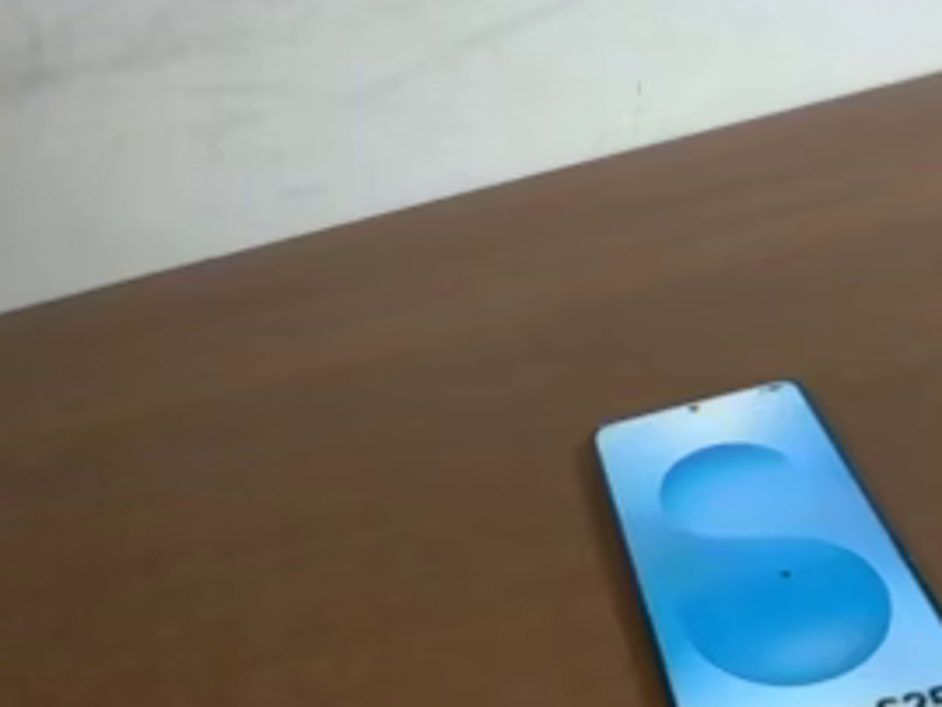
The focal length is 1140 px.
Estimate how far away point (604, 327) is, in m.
0.47
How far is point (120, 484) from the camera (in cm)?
46.0
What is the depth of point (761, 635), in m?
0.31
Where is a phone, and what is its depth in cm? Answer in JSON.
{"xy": [828, 694], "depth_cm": 28.4}
